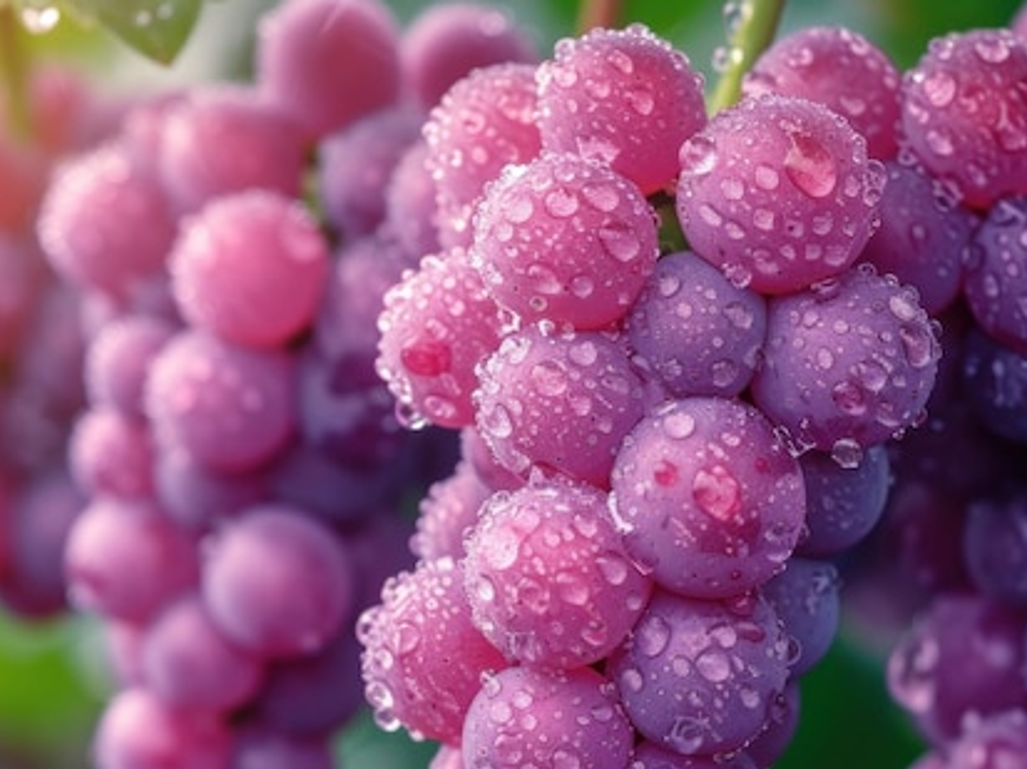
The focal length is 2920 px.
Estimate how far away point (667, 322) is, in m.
0.294
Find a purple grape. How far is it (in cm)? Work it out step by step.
Position in the image: (777, 192)
Edges: (680, 182), (879, 202)
Apparent size = √((879 − 680)² + (202 − 182)²) = 200 px
True size ≈ 2.0 cm
Distance from the camera = focal length × true size ÷ apparent size = 2920 × 2.0 ÷ 200 = 29.2 cm
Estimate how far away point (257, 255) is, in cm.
37.2
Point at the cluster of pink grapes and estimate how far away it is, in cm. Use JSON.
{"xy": [635, 481], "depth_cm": 28.9}
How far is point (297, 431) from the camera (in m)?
0.389
